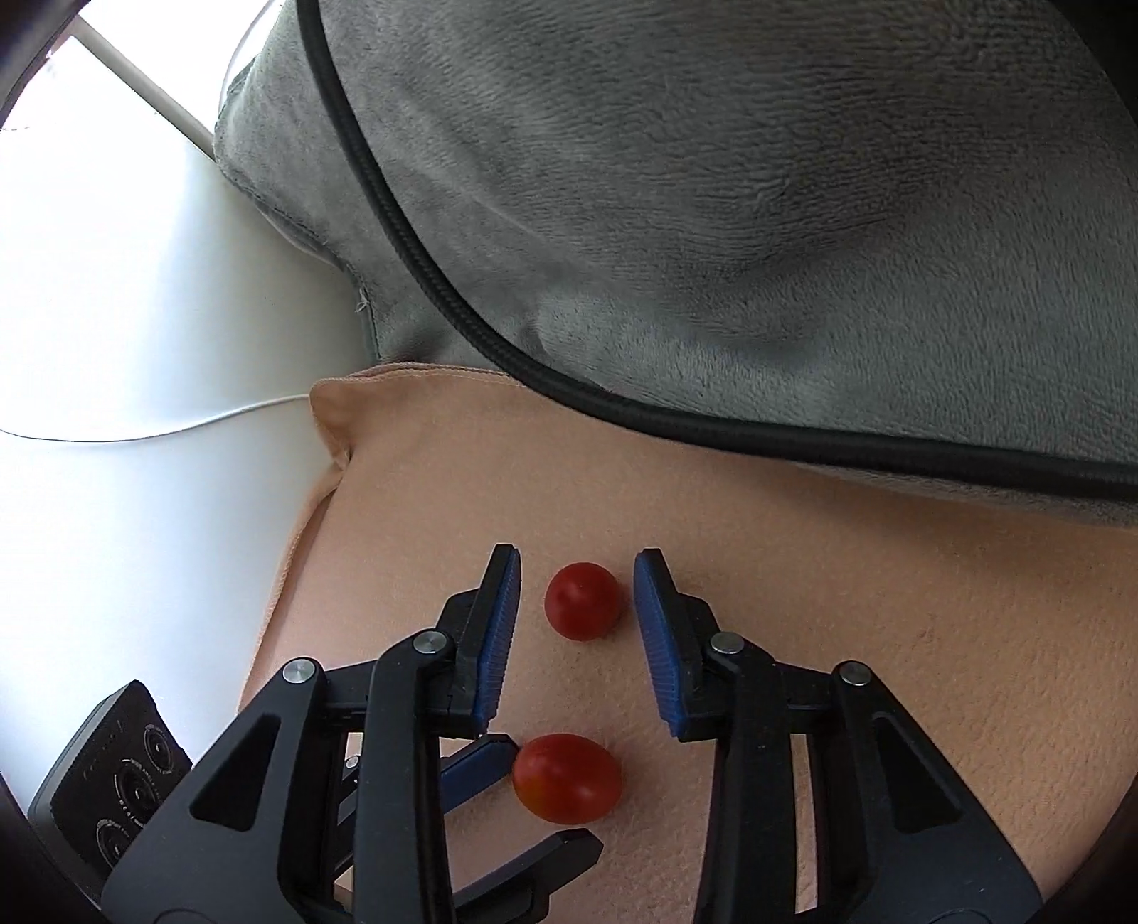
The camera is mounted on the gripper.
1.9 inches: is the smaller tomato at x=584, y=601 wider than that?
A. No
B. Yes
A.
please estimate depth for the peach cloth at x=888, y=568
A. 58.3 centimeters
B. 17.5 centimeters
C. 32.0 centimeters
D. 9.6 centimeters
D.
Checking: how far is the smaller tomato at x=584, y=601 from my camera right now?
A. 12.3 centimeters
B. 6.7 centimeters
A.
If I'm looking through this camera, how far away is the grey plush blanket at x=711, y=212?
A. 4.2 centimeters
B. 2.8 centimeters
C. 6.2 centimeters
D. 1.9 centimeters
C.
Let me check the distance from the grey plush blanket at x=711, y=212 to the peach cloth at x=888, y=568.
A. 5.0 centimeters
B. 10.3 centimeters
B.
